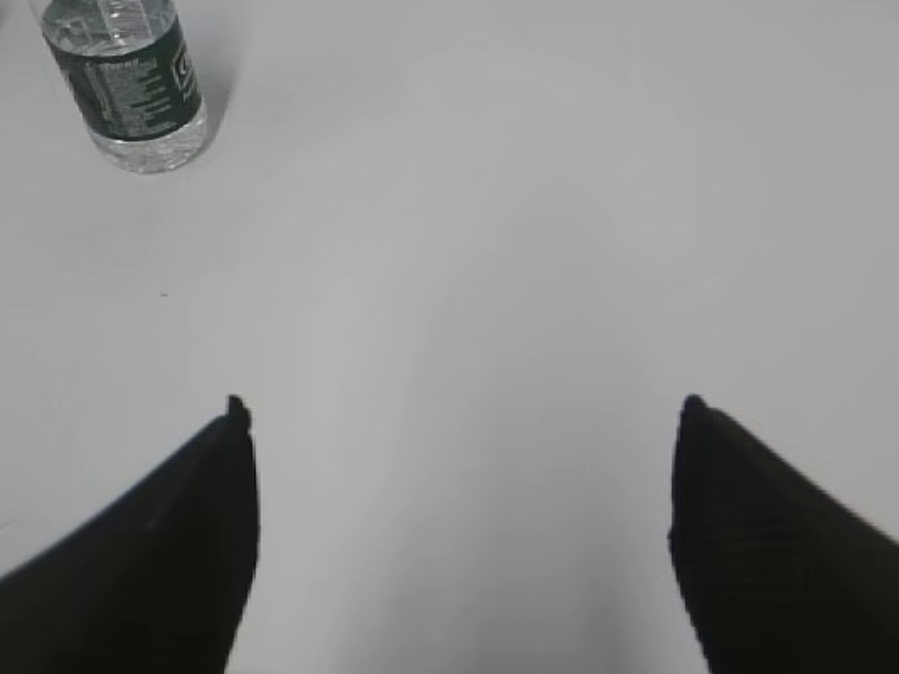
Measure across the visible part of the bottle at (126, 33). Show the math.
Real span ~ 6.1 cm
Edges: (54, 61), (177, 14)
Span in the image = sqrt((177 - 54)**2 + (61 - 14)**2) = 132 px
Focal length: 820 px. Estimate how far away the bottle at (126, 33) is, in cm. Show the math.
Depth = focal length * real span / span in the image = 820 * 6.1 / 132 = 37.9 cm
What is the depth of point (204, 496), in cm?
9.8
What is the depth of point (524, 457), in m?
0.37
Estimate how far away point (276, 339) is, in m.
0.39
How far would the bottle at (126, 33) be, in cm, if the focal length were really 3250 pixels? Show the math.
Depth = focal length * real span / span in the image = 3250 * 6.1 / 132 = 150.2 cm
